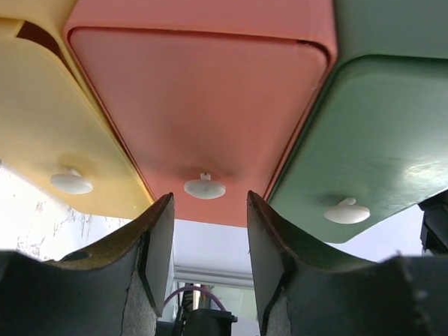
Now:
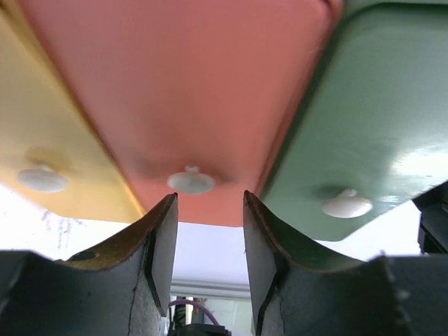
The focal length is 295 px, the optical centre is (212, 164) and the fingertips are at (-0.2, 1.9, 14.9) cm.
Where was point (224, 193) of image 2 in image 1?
[234, 198]
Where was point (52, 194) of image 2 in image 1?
[79, 195]
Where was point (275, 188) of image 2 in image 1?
[281, 195]
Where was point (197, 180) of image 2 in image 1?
[210, 186]
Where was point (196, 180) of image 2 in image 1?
[210, 186]
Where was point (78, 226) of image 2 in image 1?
[98, 217]
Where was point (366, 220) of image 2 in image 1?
[366, 225]
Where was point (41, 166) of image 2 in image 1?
[70, 170]
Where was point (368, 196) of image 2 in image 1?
[367, 204]
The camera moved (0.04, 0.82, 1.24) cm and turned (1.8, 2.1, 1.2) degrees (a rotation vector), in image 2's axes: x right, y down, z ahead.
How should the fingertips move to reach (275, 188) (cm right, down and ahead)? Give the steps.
In image 1: (281, 195)
Lens distortion: small
Corrected for the turn = (281, 195) rotated by (-1.8, -2.1, -1.2) degrees = (271, 203)
Shift in y = 203 − 188 = 15 px
Pixels from centre = 203 − 164 = 39 px
Depth = (focal length × move down − pixels from centre × move ahead) / shift = (295 × 0.82 − 39 × 1.24) / 15 = (241.9 − 48.36) / 15 = 193.54 / 15 = 12.9 cm
Right of the camera = (x − centre x) × depth / focal length = (275 − 212) × 12.9 / 295 = 2.8 cm
Down from the camera = (y − centre y) × depth / focal length = (188 − 164) × 12.9 / 295 = 1.0 cm
Offset = (right, down, depth) − fingertips = (2.8, 1.0, 12.9) − (-0.2, 1.9, 14.9) = (3.0, -0.9, -2.0) cm
Between the fingers? no
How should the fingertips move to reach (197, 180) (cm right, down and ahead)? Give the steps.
In image 1: (210, 186)
Lens distortion: small
Corrected for the turn = (210, 186) rotated by (-1.8, -2.1, -1.2) degrees = (200, 196)
Shift in y = 196 − 180 = 16 px
Pixels from centre = 196 − 164 = 32 px
Depth = (focal length × move down − pixels from centre × move ahead) / shift = (295 × 0.82 − 32 × 1.24) / 16 = (241.9 − 39.68) / 16 = 202.22 / 16 = 12.6 cm
Right of the camera = (x − centre x) × depth / focal length = (197 − 212) × 12.6 / 295 = -0.6 cm
Down from the camera = (y − centre y) × depth / focal length = (180 − 164) × 12.6 / 295 = 0.7 cm
Offset = (right, down, depth) − fingertips = (-0.6, 0.7, 12.6) − (-0.2, 1.9, 14.9) = (-0.4, -1.2, -2.3) cm
Between the fingers? no
